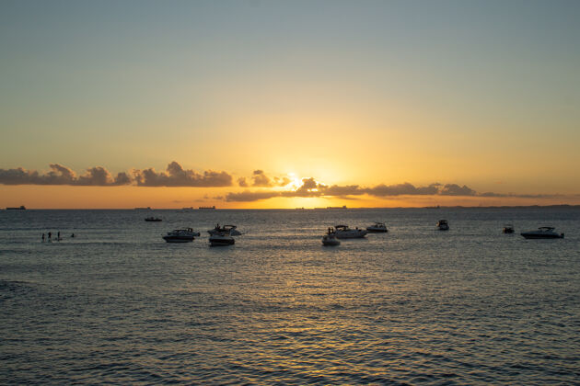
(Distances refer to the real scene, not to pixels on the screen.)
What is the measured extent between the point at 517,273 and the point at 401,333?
33.5 m

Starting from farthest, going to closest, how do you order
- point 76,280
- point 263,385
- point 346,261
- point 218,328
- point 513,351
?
point 346,261
point 76,280
point 218,328
point 513,351
point 263,385

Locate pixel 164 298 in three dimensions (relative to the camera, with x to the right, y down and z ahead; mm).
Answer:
(-11830, 9923, 43406)

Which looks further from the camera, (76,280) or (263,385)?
(76,280)

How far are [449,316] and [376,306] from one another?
6.22 m

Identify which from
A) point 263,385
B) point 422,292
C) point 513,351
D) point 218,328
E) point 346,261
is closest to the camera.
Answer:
point 263,385

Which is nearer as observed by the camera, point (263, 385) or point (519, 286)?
point (263, 385)

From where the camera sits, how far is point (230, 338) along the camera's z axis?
30.7 metres

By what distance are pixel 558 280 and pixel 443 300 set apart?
18.5 m

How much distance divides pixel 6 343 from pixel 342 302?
25595mm

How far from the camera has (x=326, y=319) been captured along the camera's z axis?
116 ft

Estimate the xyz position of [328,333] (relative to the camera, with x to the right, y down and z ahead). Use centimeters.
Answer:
(262, 964, 3167)

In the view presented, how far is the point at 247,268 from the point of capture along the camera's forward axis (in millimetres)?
65938

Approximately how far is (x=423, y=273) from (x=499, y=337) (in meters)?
28.4

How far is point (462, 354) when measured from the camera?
90.1 feet

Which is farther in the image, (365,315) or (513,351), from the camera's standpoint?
(365,315)

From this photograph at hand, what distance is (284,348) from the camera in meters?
28.8

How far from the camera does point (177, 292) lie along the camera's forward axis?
46125 millimetres

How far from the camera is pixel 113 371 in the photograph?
82.4 feet

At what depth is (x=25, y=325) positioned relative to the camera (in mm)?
33500

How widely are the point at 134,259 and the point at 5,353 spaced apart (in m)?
50.6

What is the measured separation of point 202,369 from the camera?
2544cm

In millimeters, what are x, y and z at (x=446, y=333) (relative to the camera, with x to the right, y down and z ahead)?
(10686, 9558, 31391)
